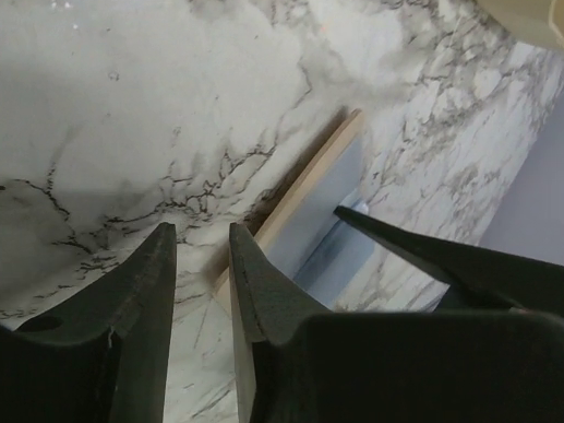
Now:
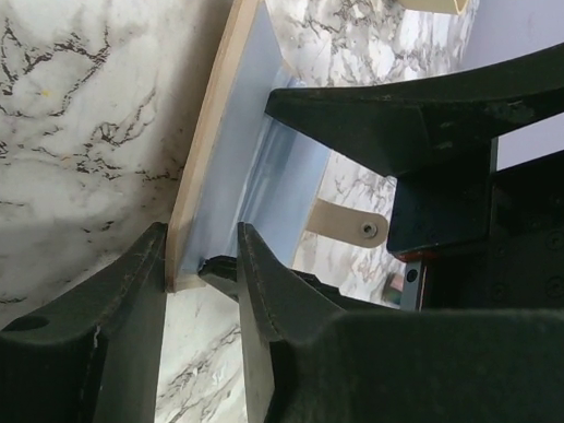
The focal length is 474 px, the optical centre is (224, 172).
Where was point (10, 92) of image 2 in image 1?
[220, 186]
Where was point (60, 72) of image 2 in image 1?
[247, 168]
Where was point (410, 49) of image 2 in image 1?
[520, 64]
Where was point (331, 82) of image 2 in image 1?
[432, 117]
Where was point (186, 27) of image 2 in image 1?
[326, 118]
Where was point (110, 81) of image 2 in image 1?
[273, 165]
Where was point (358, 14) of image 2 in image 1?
[469, 56]
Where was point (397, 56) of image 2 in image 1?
[504, 74]
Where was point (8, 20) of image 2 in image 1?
[227, 149]
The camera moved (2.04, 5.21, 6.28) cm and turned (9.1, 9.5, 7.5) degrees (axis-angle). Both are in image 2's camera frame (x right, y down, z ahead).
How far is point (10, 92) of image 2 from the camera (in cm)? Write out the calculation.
Match in image 1: (220, 186)
Lens distortion: small
Corrected for the turn = (220, 186) rotated by (-9.1, -9.5, -7.5) degrees = (147, 269)
Parallax in y = 269 - 92 = 177 px
Pixels from centre = 269 - 172 = 97 px
Depth = (focal length × move down - pixels from centre × move ahead) / parallax = (474 × 5.21 - 97 × 6.28) / 177 = (2469.54 - 609.16) / 177 = 1860.38 / 177 = 10.5 cm
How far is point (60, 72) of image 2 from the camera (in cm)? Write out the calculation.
Match in image 1: (247, 168)
Lens distortion: small
Corrected for the turn = (247, 168) rotated by (-9.1, -9.5, -7.5) degrees = (172, 246)
Parallax in y = 246 - 72 = 174 px
Pixels from centre = 246 - 172 = 74 px
Depth = (focal length × move down - pixels from centre × move ahead) / parallax = (474 × 5.21 - 74 × 6.28) / 174 = (2469.54 - 464.72) / 174 = 2004.82 / 174 = 11.5 cm
